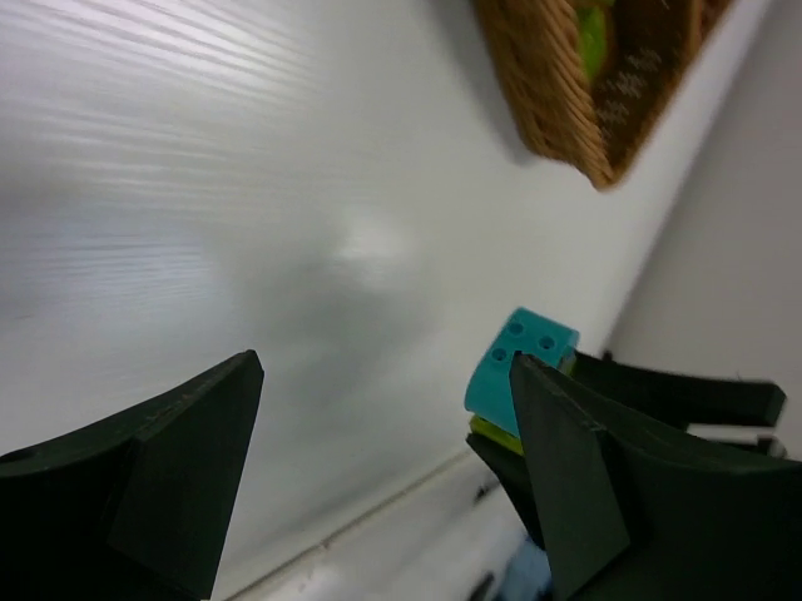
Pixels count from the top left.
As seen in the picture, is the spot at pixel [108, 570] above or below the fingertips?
below

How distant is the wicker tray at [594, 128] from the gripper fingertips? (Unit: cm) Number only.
21.3

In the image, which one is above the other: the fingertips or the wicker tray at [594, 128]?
the wicker tray at [594, 128]

